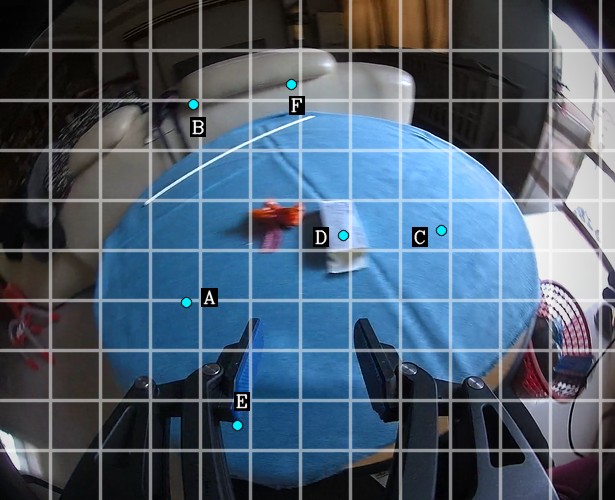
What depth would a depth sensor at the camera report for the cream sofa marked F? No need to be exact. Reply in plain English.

The camera is separated from the cream sofa marked F by 608 mm.

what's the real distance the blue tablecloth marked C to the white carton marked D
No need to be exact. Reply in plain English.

The actual distance between the blue tablecloth marked C and the white carton marked D is close to 152 mm.

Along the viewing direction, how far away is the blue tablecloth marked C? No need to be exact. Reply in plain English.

The camera is separated from the blue tablecloth marked C by 302 mm.

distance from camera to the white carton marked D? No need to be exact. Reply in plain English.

Measured from the camera, the white carton marked D is 287 mm away.

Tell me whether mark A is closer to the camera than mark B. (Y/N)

Y

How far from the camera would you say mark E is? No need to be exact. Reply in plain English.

Mark E appears at a camera distance of 176 mm.

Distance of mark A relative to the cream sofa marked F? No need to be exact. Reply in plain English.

The cream sofa marked F and mark A sit about 724 mm from each other.

